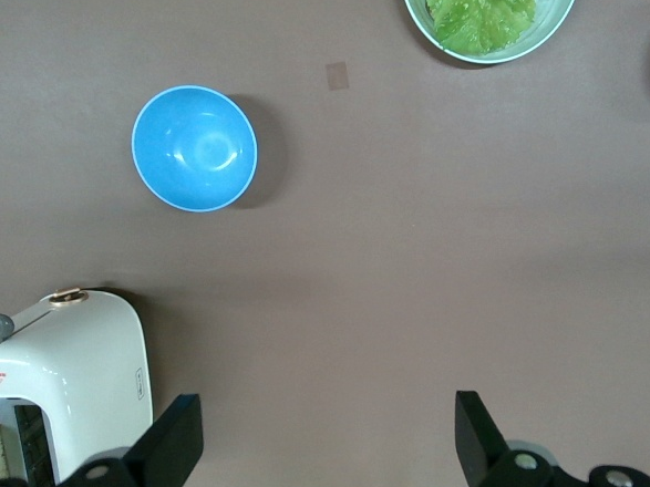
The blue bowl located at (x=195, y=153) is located 0.42 meters from the end effector's fingertips.
